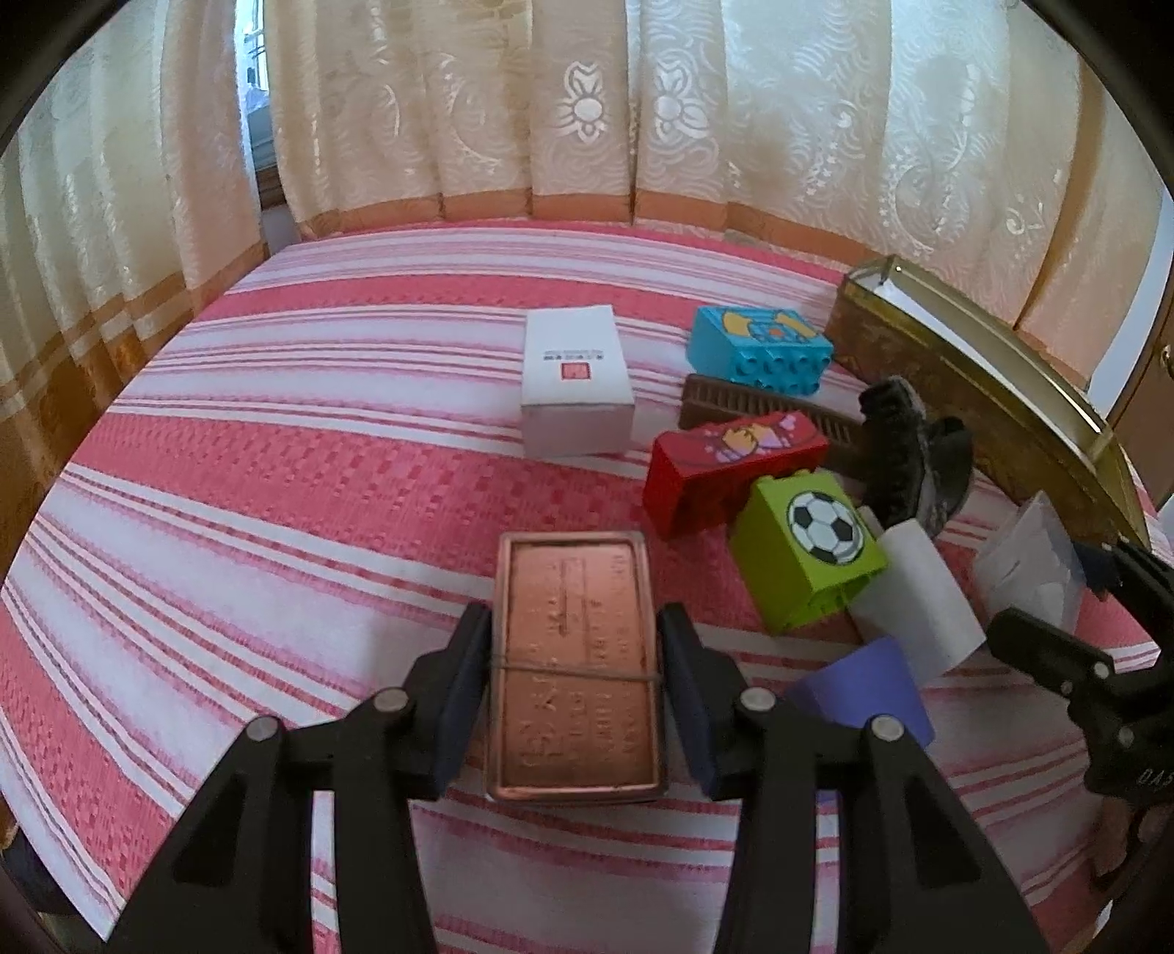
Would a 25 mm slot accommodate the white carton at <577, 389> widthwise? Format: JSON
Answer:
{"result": false}
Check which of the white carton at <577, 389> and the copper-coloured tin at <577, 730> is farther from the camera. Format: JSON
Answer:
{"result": "white carton"}
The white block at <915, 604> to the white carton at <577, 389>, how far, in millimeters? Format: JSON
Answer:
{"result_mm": 133}
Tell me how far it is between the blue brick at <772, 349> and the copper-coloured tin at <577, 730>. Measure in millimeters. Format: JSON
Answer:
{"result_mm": 175}
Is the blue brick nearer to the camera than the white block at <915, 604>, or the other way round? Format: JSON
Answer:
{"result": "white block"}
